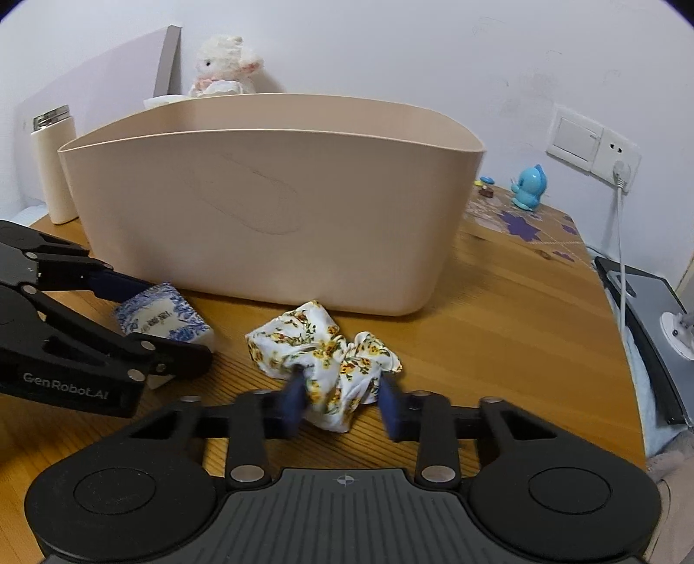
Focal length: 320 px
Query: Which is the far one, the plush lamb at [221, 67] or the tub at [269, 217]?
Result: the plush lamb
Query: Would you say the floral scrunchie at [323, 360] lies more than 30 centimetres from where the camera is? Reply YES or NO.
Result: NO
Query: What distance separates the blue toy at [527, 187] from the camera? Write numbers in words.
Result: thirty-eight centimetres
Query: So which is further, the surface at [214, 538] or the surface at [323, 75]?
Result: the surface at [323, 75]
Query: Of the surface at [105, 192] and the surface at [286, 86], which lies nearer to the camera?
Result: the surface at [105, 192]
